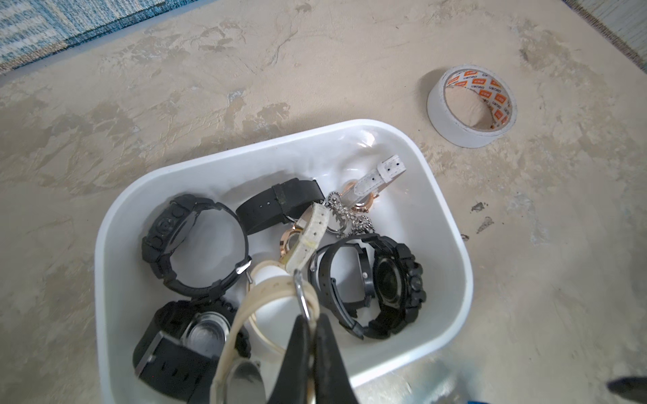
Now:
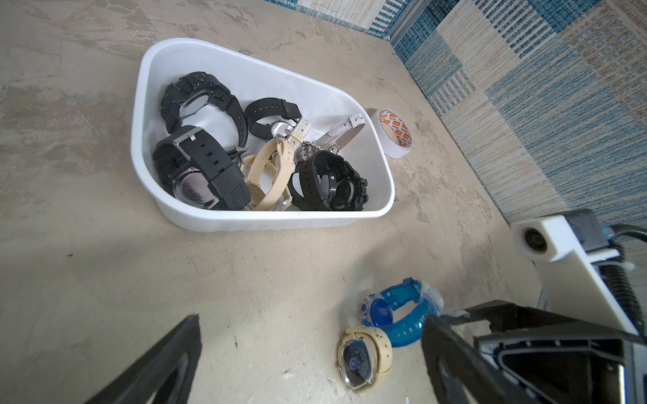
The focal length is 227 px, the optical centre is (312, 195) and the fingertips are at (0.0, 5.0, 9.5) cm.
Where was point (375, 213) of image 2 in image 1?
[438, 343]
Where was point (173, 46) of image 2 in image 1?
[126, 201]
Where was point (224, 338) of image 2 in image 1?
out of view
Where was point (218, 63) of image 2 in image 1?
[186, 178]
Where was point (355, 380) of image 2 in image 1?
out of view
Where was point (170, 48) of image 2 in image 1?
[123, 206]
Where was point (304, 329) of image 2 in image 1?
out of view
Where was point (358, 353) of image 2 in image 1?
out of view
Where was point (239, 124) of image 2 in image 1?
[239, 223]
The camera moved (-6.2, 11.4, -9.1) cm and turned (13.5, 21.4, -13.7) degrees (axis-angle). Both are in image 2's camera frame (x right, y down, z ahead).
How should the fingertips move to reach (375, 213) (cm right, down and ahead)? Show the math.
Match in image 1: (438, 343)
Lens distortion: small
Corrected for the turn = (438, 343) rotated by (-13.5, -21.4, 13.7) degrees = (311, 431)
Parallax in y = 431 - 213 = 218 px
Pixels from centre = 431 - 195 = 236 px
Depth = (focal length · move down - pixels from centre · move ahead) / parallax = (227 · 11.4 - 236 · (-9.1)) / 218 = (2587.8 - (-2147.6)) / 218 = 4735.4 / 218 = 21.7 cm
Right of the camera = (x - centre x) · depth / focal length = (375 - 312) · 21.7 / 227 = 6.0 cm
Down from the camera = (y - centre y) · depth / focal length = (213 - 195) · 21.7 / 227 = 1.7 cm
From the fingertips = (right, down, depth) - fingertips = (6.0, 1.7, 21.7) - (0.0, 5.0, 9.5) = (6.0, -3.3, 12.2) cm
Is that point where the fingertips would close? no
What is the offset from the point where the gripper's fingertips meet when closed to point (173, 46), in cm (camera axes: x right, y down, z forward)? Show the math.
Match in image 1: (126, 201)
Lens distortion: small
Corrected for the turn = (126, 201) rotated by (-13.5, -21.4, 13.7) degrees = (-98, 189)
Parallax in x = -98 - 173 = -271 px
Pixels from centre = -98 - 312 = -410 px
Depth = (focal length · move right - pixels from centre · move ahead) / parallax = (227 · (-6.2) - (-410) · (-9.1)) / (-271) = (-1407.4 - 3731) / (-271) = -5138.4 / (-271) = 19.0 cm
Right of the camera ≈ -11.6 cm
Down from the camera ≈ -11.8 cm
From the fingertips = (right, down, depth) - fingertips = (-11.6, -11.8, 19.0) - (0.0, 5.0, 9.5) = (-11.6, -16.8, 9.5) cm
Is that point where the fingertips would close? no
